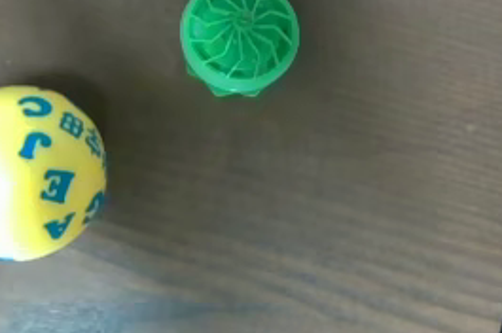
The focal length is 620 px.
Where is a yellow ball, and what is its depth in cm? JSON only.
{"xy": [16, 163], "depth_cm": 20.7}
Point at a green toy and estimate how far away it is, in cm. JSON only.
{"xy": [239, 31], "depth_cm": 26.2}
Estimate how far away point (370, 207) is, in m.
0.278
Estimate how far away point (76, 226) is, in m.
0.224
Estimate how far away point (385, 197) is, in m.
0.280
